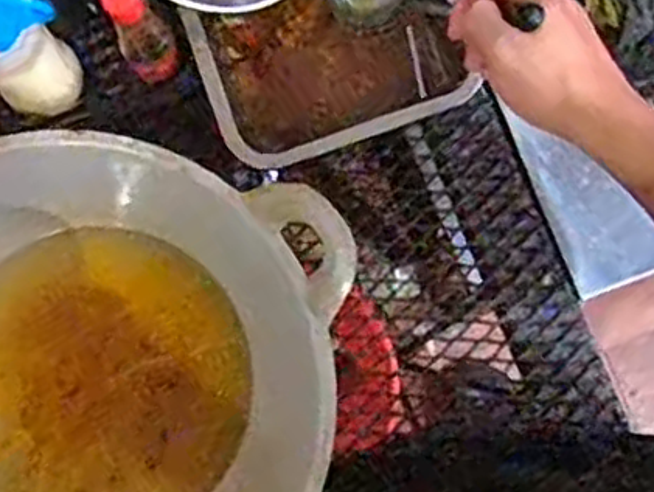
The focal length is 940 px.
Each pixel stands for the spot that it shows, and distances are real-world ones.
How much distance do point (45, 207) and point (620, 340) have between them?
1.032 m

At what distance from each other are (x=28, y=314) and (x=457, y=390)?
1.117 feet

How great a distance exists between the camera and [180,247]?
0.724 metres

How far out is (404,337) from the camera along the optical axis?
0.762 m

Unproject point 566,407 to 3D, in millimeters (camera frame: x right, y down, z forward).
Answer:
(185, 124, 744)

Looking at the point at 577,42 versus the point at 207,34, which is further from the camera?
the point at 207,34

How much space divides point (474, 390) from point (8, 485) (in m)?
0.361

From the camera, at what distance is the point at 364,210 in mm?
773

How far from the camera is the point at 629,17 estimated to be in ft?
2.441

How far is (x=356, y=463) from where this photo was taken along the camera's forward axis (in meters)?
0.736

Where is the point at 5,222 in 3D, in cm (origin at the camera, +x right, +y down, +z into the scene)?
(-24.7, -1.8, 72.0)

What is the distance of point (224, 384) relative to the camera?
76.0cm

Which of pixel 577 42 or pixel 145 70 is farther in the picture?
pixel 145 70

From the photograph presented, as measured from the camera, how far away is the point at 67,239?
742mm

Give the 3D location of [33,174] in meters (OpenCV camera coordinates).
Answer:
(-0.223, -0.054, 0.707)

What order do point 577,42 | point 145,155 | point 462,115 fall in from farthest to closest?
point 462,115, point 145,155, point 577,42

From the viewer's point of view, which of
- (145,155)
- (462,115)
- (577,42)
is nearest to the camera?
(577,42)

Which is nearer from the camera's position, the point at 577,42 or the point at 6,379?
the point at 577,42

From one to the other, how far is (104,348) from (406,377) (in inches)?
9.41

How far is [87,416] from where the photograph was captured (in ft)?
2.430

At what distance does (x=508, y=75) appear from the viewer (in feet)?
1.797

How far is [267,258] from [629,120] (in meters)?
0.287

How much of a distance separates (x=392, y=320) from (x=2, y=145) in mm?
331
